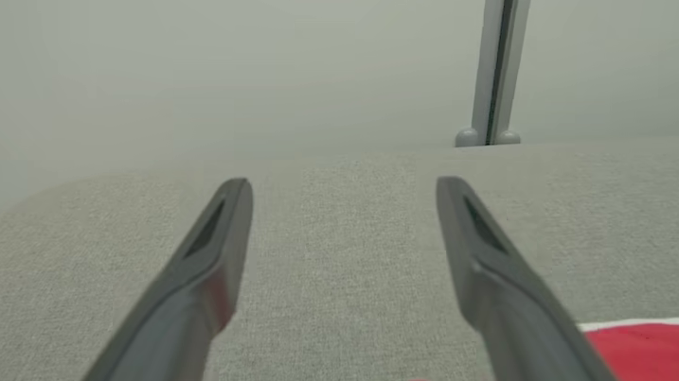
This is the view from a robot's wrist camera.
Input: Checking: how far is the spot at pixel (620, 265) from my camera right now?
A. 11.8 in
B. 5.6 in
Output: A.
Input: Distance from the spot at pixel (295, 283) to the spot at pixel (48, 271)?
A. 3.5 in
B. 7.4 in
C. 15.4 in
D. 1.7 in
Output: B.
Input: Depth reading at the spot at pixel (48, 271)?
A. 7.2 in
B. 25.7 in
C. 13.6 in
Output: C.
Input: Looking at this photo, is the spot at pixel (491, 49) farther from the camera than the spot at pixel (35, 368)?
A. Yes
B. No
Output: A.
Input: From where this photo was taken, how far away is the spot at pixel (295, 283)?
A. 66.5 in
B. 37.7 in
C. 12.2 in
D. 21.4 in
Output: C.
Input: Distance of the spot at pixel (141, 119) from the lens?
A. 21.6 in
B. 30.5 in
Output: B.
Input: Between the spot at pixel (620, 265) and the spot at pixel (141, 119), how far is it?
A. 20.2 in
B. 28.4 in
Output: B.
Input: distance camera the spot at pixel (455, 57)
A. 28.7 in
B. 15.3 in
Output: A.
